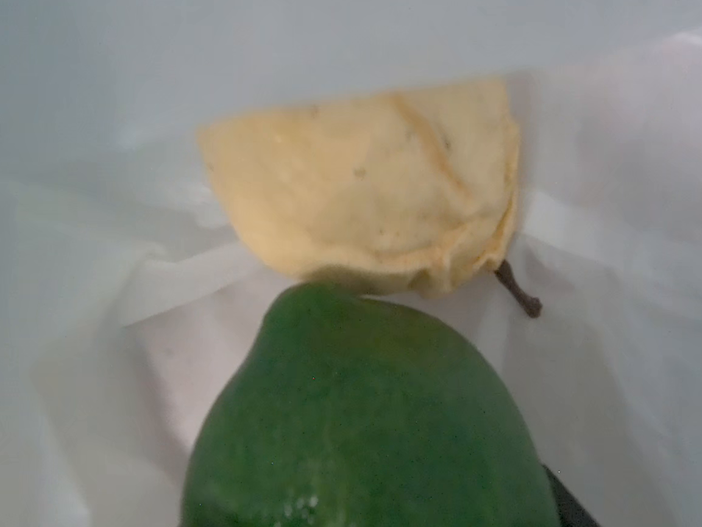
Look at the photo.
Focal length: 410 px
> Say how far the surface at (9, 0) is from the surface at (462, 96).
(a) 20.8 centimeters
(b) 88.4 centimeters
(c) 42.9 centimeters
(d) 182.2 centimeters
a
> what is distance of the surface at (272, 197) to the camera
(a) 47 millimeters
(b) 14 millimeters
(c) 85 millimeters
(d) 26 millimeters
c
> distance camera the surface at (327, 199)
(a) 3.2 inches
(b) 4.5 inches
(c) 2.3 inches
a
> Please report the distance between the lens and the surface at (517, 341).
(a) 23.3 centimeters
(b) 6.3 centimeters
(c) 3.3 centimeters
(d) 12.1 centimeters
d
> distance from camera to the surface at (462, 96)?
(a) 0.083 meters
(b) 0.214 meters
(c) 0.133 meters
a
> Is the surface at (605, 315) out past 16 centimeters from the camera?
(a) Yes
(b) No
b
